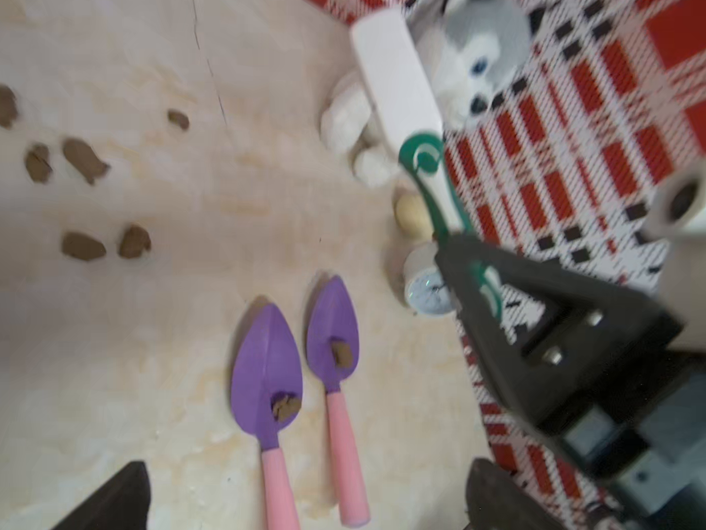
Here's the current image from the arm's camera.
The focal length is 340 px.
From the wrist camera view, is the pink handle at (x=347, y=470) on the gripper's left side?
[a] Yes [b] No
b
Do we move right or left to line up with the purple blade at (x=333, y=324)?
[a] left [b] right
b
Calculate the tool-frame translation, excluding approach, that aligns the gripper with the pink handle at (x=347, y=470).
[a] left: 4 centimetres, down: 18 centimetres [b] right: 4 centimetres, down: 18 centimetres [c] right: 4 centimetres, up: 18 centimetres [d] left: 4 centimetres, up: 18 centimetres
b
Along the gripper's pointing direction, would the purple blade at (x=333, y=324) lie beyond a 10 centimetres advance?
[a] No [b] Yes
b
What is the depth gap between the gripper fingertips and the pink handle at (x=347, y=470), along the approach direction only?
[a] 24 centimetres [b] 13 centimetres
b
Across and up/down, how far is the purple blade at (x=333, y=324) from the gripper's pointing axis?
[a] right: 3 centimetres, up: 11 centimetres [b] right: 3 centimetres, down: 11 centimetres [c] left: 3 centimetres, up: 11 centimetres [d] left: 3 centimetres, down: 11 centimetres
b
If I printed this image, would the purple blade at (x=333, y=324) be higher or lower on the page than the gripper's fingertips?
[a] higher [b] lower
a
